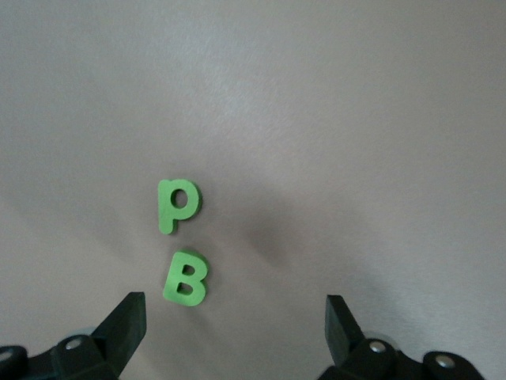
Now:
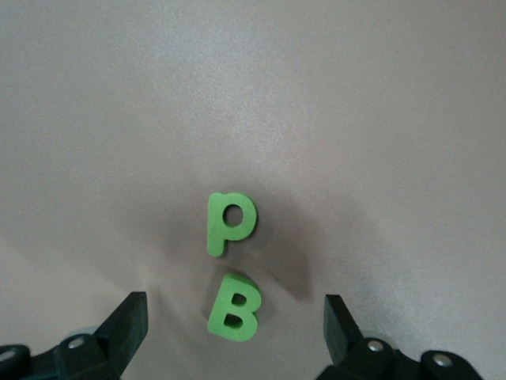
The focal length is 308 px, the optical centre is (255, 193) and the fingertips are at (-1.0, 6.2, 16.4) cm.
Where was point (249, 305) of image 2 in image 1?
[197, 275]
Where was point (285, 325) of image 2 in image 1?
[231, 292]
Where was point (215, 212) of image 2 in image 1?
[164, 196]
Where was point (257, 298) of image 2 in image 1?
[203, 268]
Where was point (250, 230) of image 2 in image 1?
[193, 211]
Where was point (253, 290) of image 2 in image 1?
[200, 261]
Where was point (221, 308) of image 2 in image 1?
[174, 278]
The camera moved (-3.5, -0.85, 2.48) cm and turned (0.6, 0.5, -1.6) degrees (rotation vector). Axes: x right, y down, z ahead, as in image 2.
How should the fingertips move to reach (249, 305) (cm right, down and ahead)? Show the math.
Match in image 1: (197, 275)
Lens distortion: small
With the camera's turn undone = (197, 275) rotated by (-0.6, -0.5, 1.6) degrees = (192, 277)
Parallax in x = 192 - 249 = -57 px
Pixels from centre = 192 - 255 = -63 px
Depth = (focal length * move right - pixels from centre * move ahead) / parallax = (308 * (-3.5) - (-63) * 2.48) / (-57) = (-1078 - (-156.24)) / (-57) = -921.76 / (-57) = 16.2 cm
Right of the camera = (x - centre x) * depth / focal length = (249 - 255) * 16.2 / 308 = -0.3 cm
Down from the camera = (y - centre y) * depth / focal length = (305 - 193) * 16.2 / 308 = 5.9 cm
Offset = (right, down, depth) - fingertips = (-0.3, 5.9, 16.2) - (-1.0, 6.2, 16.4) = (0.7, -0.3, -0.2) cm
Between the fingers? yes
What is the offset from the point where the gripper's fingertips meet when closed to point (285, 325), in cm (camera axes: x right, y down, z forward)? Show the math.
Match in image 1: (231, 292)
Lens distortion: small
With the camera's turn undone = (231, 292) rotated by (-0.6, -0.5, 1.6) degrees = (225, 295)
Parallax in x = 225 - 285 = -60 px
Pixels from centre = 225 - 255 = -30 px
Depth = (focal length * move right - pixels from centre * move ahead) / parallax = (308 * (-3.5) - (-30) * 2.48) / (-60) = (-1078 - (-74.4)) / (-60) = -1003.6 / (-60) = 16.7 cm
Right of the camera = (x - centre x) * depth / focal length = (285 - 255) * 16.7 / 308 = 1.6 cm
Down from the camera = (y - centre y) * depth / focal length = (325 - 193) * 16.7 / 308 = 7.2 cm
Offset = (right, down, depth) - fingertips = (1.6, 7.2, 16.7) - (-1.0, 6.2, 16.4) = (2.6, 1.0, 0.3) cm
Between the fingers? maybe
